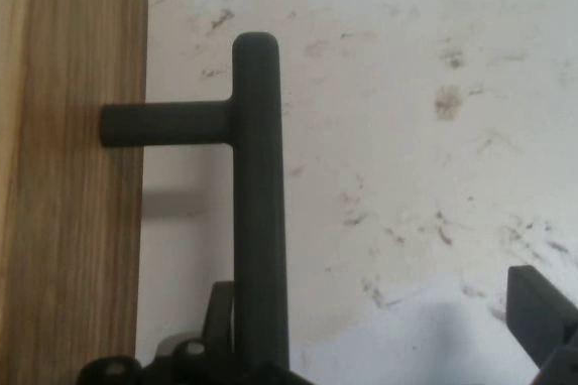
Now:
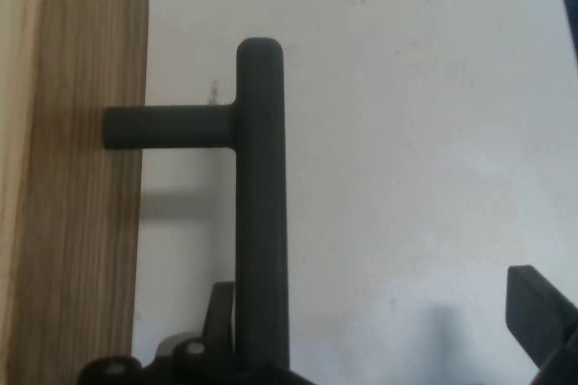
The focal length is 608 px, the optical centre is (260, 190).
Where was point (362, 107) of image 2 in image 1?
out of view
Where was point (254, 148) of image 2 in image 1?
moved
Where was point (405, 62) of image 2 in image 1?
out of view
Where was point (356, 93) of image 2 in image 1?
out of view
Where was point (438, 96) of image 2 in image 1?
out of view
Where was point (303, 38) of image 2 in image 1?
out of view
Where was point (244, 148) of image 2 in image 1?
moved
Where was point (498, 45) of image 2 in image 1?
out of view
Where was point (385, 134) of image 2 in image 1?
out of view
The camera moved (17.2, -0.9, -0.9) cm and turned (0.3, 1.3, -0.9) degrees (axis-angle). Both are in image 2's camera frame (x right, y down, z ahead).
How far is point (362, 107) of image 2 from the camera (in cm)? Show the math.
Same point in image 1: out of view, so can't triangulate
Depth by eye ~ 26.0 cm
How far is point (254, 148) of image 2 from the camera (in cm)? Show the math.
Same point in image 1: it moved, so can't triangulate
Depth by eye ~ 16.9 cm
